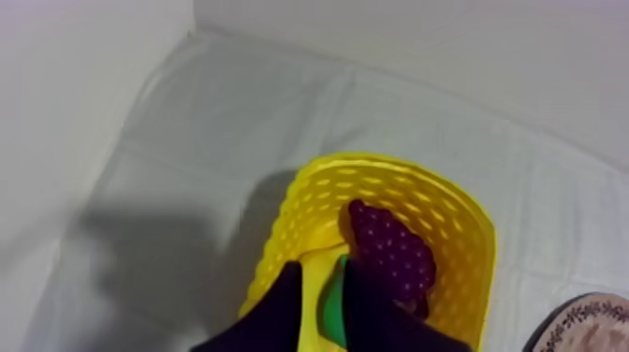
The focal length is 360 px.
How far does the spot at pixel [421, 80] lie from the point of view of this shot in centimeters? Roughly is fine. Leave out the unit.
50
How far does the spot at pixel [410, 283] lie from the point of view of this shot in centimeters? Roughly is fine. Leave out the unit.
35
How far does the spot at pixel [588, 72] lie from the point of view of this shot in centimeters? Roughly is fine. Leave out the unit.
37
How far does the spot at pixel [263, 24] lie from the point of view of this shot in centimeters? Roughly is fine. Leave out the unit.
51
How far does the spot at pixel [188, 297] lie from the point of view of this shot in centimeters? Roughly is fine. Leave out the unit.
36
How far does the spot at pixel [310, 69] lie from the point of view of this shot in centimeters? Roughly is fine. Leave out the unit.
51
